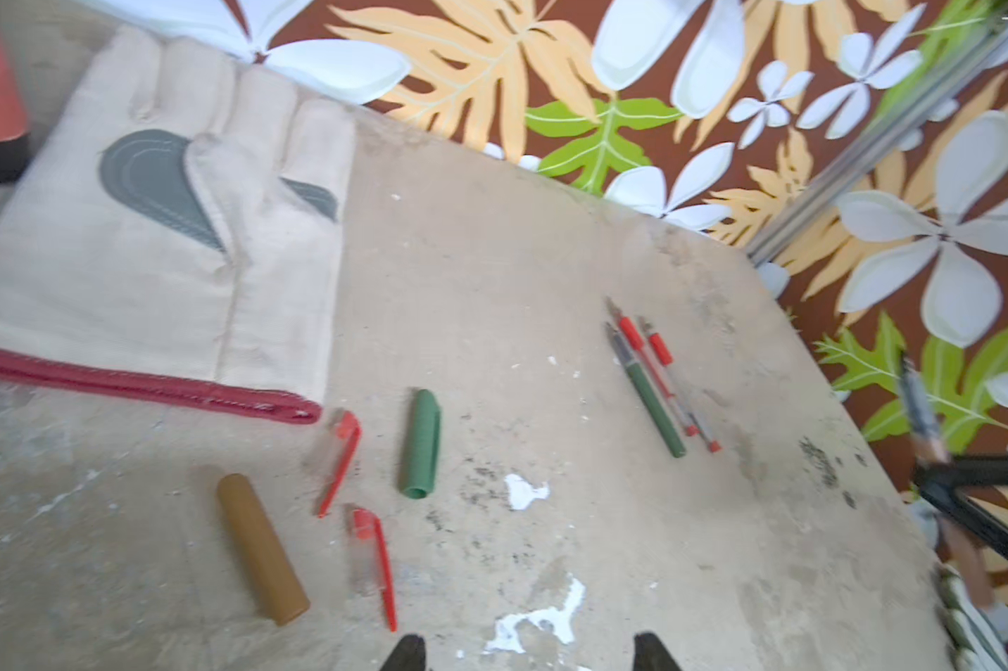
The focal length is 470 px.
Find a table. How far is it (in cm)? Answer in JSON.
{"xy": [662, 526], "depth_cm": 32.6}
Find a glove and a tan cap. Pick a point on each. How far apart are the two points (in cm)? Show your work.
Glove: at (149, 256), depth: about 22.0 cm
Tan cap: at (261, 547), depth: about 18.2 cm
Difference in the image plane: about 13.7 cm
Depth difference = 22.0 - 18.2 = 3.8 cm
Straight-line distance = sqrt(difference in the image plane^2 + depth difference^2) = sqrt(13.7^2 + 3.8^2) = 14.2 cm
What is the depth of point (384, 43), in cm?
39.5
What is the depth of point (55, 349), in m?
0.183
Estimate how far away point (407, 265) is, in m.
0.324
